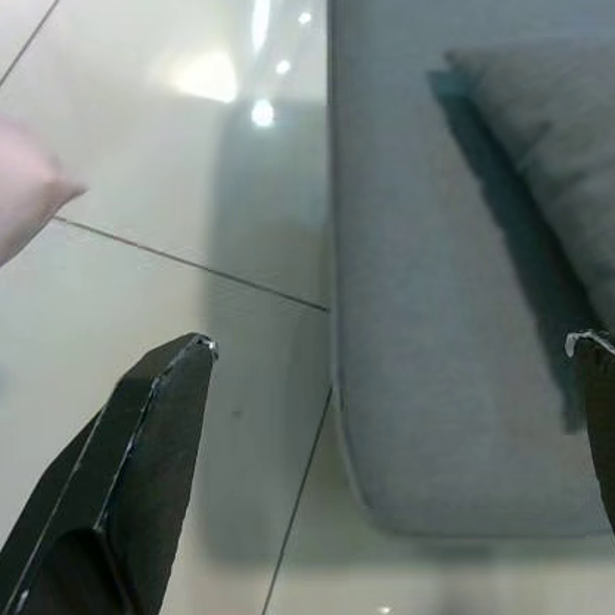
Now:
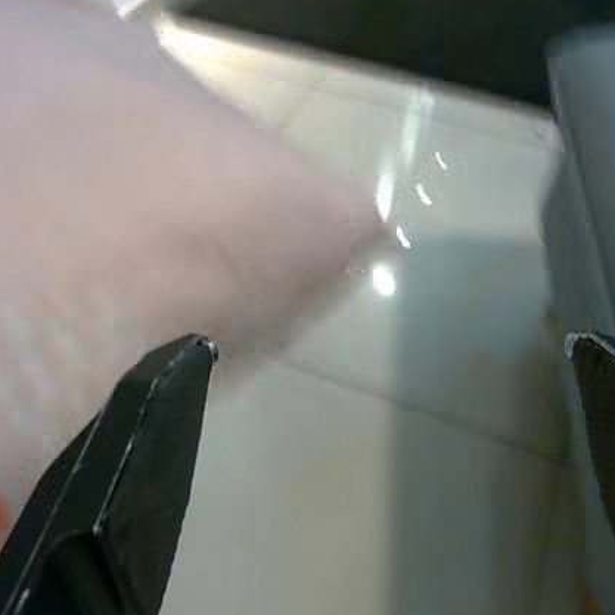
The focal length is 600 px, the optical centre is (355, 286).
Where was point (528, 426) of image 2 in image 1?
[330, 288]
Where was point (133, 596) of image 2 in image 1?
on the gripper
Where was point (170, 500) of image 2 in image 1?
on the gripper
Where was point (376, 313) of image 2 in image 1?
[187, 179]
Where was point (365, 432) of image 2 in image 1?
[174, 298]
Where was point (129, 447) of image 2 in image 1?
on the gripper
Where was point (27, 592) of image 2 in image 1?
on the gripper
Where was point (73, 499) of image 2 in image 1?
on the gripper
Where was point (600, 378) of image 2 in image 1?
on the gripper
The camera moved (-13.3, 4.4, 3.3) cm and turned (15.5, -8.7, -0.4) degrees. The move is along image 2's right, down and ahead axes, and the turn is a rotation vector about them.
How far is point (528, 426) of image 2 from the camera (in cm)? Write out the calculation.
In image 1: (330, 288)
Lens distortion: small
Corrected for the turn = (330, 288) rotated by (-15.5, 8.7, 0.4) degrees = (422, 455)
Disparity in x = 422 − 528 = -106 px
Pixels from centre = 422 − 355 = 67 px
Depth = (focal length × move right − pixels from centre × move ahead) ÷ disparity = (600 × (-13.3) − 67 × 3.3) ÷ (-106) = (-7980 − 221.1) ÷ (-106) = -8201.1 ÷ (-106) = 77.4 cm
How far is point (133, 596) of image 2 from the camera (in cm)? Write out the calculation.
In image 1: it moves with the camera, so can't triangulate
Depth by eye ≈ 7.5 cm
